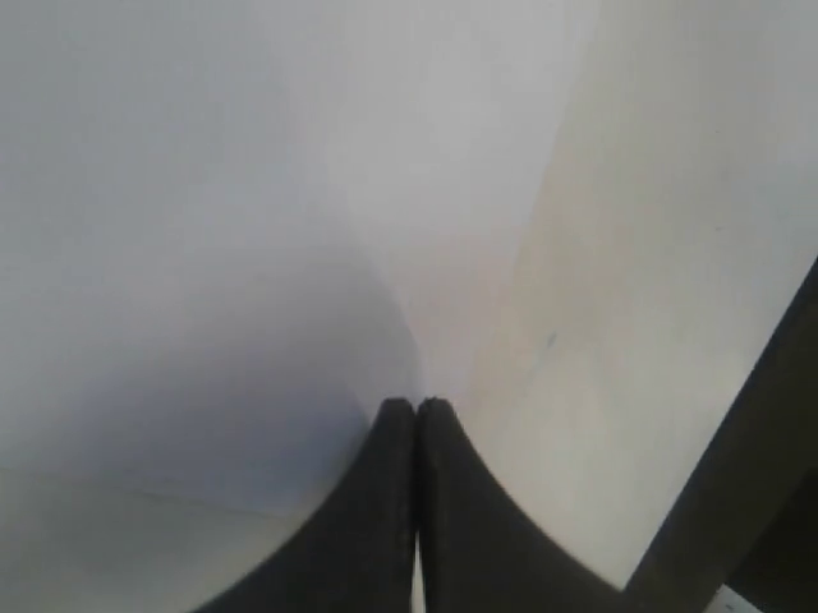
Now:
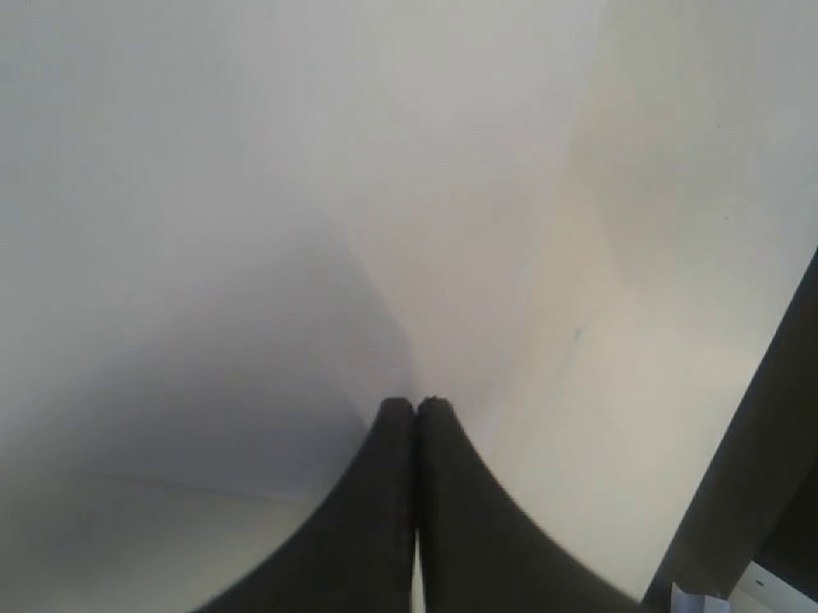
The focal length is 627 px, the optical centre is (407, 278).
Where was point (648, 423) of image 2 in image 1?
[623, 434]
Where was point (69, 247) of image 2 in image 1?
out of view
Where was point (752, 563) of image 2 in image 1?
[724, 587]
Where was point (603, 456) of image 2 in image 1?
[572, 466]
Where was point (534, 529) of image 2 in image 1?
on the gripper
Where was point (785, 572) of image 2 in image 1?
[757, 598]
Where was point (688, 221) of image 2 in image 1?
[680, 223]
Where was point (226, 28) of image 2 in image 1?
out of view
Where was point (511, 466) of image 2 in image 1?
hidden
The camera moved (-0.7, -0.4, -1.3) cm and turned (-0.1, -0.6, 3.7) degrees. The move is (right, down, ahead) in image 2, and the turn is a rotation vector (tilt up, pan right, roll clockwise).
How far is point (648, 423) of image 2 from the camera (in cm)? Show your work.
Same point in image 1: (623, 434)
Lens distortion: small
Corrected for the turn = (623, 434) rotated by (0.1, 0.6, -3.7) degrees = (640, 419)
Parallax in x = 640 - 648 = -8 px, too small to triangulate
Depth by eye: about 19.1 cm
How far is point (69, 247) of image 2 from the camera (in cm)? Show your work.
Same point in image 1: out of view, so can't triangulate
Depth by eye: about 8.7 cm
